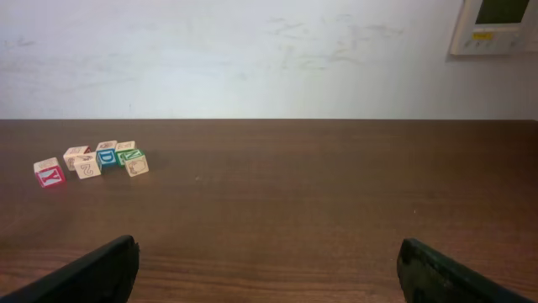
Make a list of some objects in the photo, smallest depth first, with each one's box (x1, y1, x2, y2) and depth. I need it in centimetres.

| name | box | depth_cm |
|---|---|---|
| wooden letter block | [34, 157, 66, 188] | 41.2 |
| wooden letter block | [74, 152, 102, 179] | 42.9 |
| wooden letter block | [122, 149, 149, 177] | 43.4 |
| wooden letter block | [64, 146, 91, 171] | 44.3 |
| wooden letter block | [96, 141, 117, 167] | 45.6 |
| wooden letter block | [115, 141, 136, 167] | 45.8 |
| white wall thermostat | [450, 0, 538, 55] | 49.3 |

